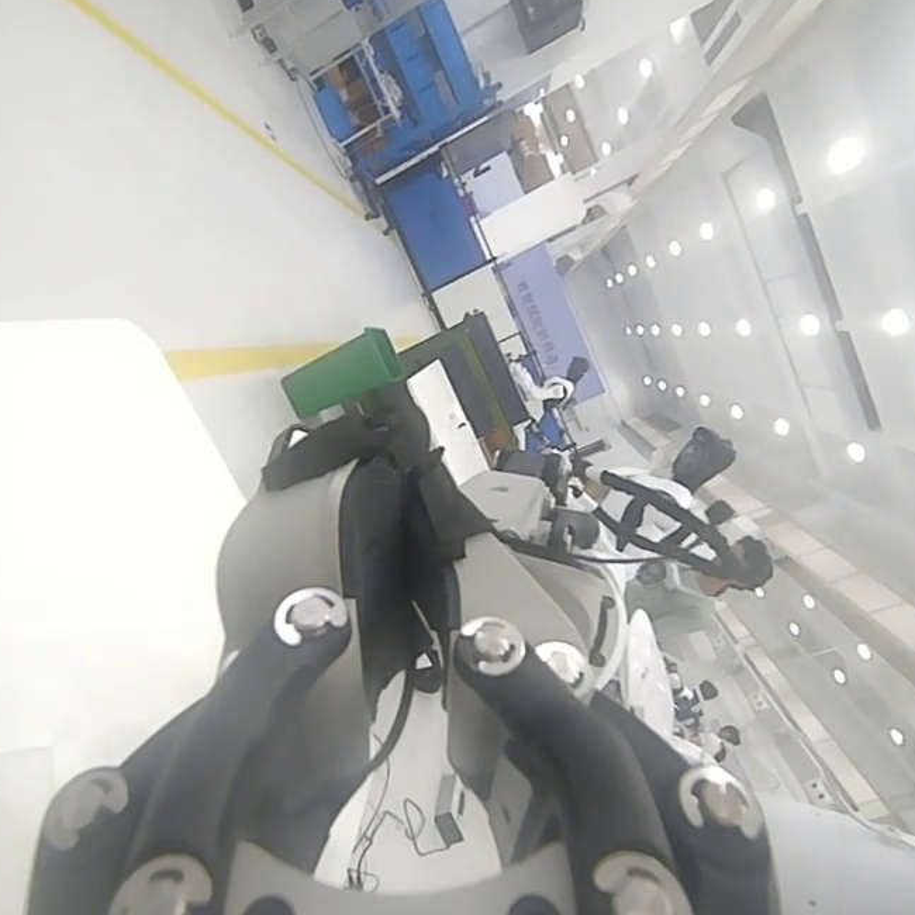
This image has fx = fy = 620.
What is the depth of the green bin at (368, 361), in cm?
271.0
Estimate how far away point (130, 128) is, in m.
2.42
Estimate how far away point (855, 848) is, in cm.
49.3
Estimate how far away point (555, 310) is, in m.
6.81
